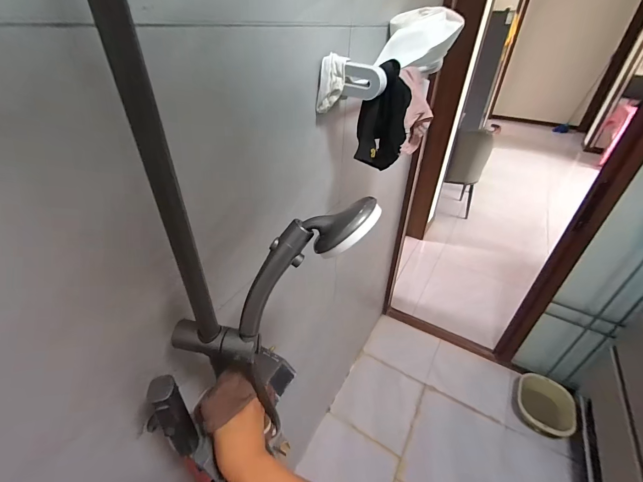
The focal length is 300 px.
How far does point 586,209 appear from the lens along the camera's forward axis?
1200 millimetres

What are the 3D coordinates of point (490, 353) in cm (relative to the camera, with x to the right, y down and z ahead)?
(100.2, 66.7, 179.2)

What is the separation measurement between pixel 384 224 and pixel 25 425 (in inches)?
58.52

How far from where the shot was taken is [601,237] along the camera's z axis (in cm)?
122.4

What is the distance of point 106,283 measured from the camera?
333mm

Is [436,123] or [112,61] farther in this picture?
[436,123]

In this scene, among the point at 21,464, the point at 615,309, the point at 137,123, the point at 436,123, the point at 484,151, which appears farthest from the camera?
the point at 484,151

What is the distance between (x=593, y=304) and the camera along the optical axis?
1.367m

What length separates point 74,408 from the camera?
341 millimetres

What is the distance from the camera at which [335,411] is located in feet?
4.993

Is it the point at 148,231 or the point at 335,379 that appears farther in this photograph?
the point at 335,379

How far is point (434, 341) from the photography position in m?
1.820

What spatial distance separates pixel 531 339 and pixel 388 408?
2.819ft

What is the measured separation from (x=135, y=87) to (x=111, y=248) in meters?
0.183

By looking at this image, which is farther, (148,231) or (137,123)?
(148,231)

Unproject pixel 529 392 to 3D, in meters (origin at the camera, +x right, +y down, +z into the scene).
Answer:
(1.017, 0.741, 1.478)

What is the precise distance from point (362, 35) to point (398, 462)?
1.633 m

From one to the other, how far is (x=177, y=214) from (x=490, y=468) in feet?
5.473

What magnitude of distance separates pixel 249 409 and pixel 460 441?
138.8 centimetres

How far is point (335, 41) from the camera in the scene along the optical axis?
574 millimetres

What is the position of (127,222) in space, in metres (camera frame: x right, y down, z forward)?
(-0.218, -0.021, 0.339)

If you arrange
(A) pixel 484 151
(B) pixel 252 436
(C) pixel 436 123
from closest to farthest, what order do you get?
(B) pixel 252 436 < (C) pixel 436 123 < (A) pixel 484 151

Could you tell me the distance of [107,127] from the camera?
298mm
